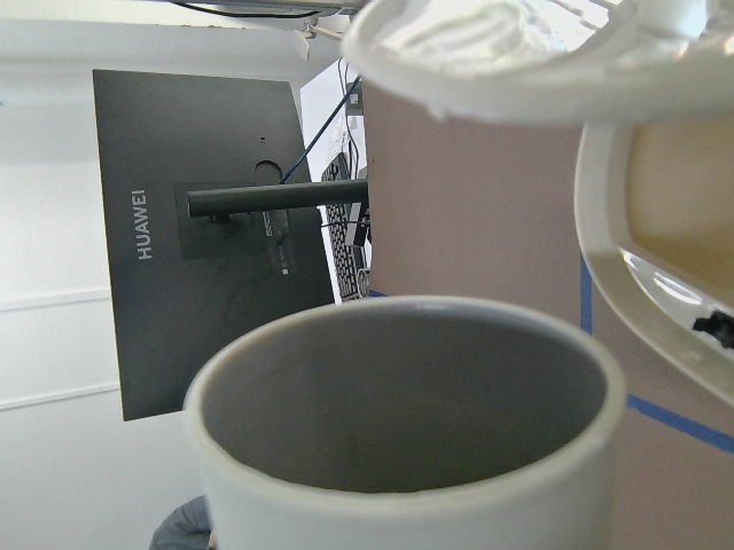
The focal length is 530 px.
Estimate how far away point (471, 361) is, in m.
0.14
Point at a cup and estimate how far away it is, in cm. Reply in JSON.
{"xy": [416, 423], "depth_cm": 14.1}
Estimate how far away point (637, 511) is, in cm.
35.7
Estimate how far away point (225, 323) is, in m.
0.77
